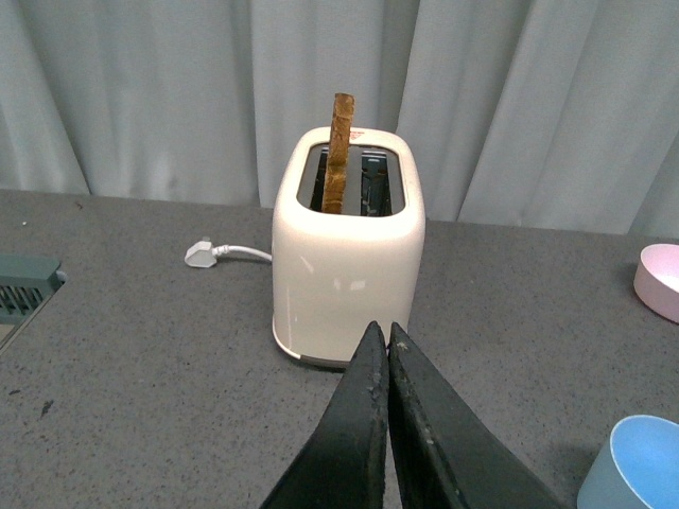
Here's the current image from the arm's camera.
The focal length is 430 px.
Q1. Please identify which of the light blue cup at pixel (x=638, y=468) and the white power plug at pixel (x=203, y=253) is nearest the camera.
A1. light blue cup

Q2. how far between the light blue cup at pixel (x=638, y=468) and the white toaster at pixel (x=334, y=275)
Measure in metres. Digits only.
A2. 0.260

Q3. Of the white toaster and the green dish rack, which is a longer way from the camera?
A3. green dish rack

